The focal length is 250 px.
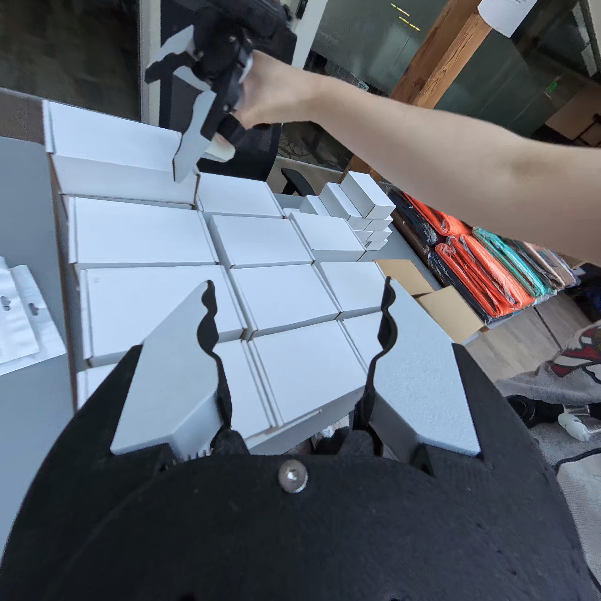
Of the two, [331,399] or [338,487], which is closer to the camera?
[338,487]

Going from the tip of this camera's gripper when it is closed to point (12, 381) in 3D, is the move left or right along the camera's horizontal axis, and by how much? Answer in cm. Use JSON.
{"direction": "left", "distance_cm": 37.1}

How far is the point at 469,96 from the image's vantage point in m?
3.249

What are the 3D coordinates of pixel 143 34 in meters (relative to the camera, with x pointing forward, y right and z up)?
(1.612, -1.003, 1.701)

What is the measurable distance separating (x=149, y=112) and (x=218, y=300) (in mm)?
2524

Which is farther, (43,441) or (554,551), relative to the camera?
(43,441)

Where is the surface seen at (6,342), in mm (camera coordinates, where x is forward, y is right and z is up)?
(320, -373, -53)

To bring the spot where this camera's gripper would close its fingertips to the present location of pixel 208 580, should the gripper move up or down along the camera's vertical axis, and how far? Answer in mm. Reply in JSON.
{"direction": "down", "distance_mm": 57}

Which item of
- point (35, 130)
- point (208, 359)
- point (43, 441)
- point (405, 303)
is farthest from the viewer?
point (35, 130)

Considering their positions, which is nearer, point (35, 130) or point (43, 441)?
point (43, 441)

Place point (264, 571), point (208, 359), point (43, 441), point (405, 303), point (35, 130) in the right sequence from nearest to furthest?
point (264, 571), point (208, 359), point (405, 303), point (43, 441), point (35, 130)

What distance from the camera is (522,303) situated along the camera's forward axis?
0.888m

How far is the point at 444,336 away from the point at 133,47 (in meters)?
4.211

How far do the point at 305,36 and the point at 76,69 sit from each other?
188.9cm

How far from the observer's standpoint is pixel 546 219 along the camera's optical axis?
0.230m

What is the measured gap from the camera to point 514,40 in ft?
9.389

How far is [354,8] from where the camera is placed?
199.4cm

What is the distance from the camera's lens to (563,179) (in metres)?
0.214

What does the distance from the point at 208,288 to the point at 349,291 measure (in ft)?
1.171

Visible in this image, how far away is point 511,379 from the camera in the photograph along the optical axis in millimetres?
447

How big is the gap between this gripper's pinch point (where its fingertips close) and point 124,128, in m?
0.378

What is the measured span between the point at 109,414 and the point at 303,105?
333mm

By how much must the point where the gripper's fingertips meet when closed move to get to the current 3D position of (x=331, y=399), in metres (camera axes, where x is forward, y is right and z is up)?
(0.162, 0.040, -0.138)

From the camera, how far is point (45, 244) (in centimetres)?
43.7

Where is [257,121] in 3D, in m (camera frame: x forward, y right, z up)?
(0.294, -0.050, 0.209)

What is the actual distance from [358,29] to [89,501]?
316.2cm

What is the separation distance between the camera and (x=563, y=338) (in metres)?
3.521
